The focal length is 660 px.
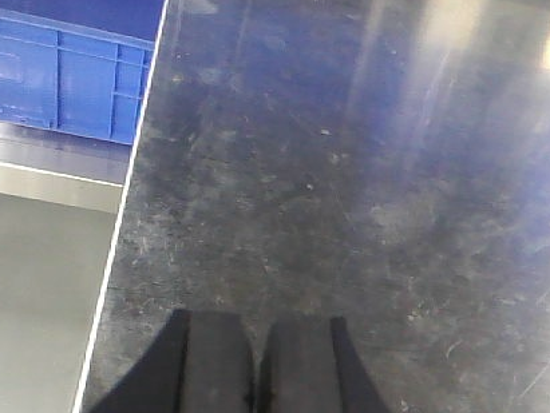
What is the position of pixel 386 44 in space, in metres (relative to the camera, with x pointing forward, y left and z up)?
(0.389, -0.064, 0.094)

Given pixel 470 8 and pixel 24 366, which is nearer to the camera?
pixel 470 8

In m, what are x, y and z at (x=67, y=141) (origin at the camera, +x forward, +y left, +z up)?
(0.797, 0.252, 0.080)

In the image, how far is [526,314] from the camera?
289mm

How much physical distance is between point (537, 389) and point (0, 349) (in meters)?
0.97

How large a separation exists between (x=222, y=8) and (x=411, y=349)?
0.22 metres

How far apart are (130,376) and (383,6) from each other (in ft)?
1.19

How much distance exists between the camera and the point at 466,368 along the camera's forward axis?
0.867ft

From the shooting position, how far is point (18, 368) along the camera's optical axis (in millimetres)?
1045

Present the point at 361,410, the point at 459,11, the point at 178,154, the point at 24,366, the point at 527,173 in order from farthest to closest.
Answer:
the point at 24,366 → the point at 459,11 → the point at 527,173 → the point at 178,154 → the point at 361,410

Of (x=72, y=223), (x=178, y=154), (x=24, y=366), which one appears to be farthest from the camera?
(x=72, y=223)

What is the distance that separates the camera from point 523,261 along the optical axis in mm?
309

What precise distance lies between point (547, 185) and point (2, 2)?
2.774ft

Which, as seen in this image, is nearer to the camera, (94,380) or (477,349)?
(94,380)

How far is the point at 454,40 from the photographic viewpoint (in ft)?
1.34

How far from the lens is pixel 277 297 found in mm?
269

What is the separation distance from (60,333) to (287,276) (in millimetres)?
921

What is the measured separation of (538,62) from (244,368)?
379 mm

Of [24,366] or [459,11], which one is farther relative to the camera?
[24,366]

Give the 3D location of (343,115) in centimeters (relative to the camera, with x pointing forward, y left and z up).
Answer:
(34.2, -3.5, 4.7)

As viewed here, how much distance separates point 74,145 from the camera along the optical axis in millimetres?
796

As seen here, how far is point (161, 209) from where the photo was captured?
284 millimetres

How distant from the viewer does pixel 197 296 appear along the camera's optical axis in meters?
0.26
